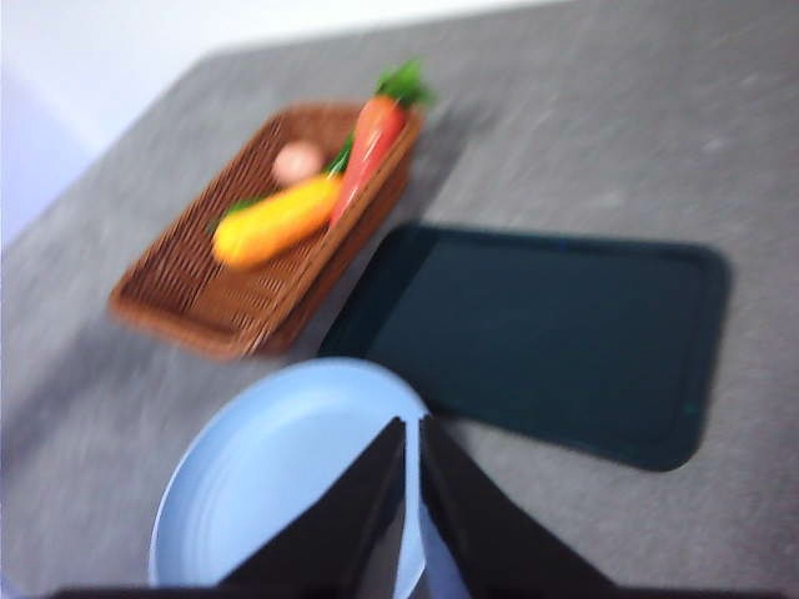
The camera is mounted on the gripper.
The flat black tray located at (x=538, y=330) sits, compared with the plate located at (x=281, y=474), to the right in the photo.
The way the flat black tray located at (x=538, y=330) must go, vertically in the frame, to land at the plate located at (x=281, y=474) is down.
